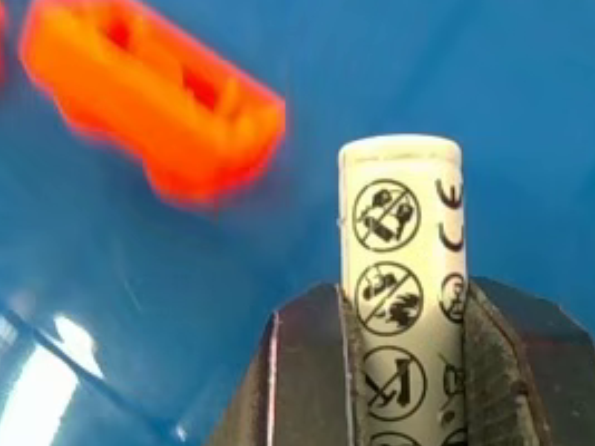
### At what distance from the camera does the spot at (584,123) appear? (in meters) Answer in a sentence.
As far as I can tell, the spot at (584,123) is 0.156 m from the camera.

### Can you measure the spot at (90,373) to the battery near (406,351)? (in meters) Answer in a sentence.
The estimated distance from the battery near (406,351) to the spot at (90,373) is 0.077 m.

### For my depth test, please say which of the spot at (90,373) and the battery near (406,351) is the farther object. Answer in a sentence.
In this photo, of the spot at (90,373) and the battery near (406,351), the more distant one is the spot at (90,373).

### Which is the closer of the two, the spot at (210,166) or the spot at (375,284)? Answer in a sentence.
Between the spot at (210,166) and the spot at (375,284), the one more in the foreground is the spot at (375,284).

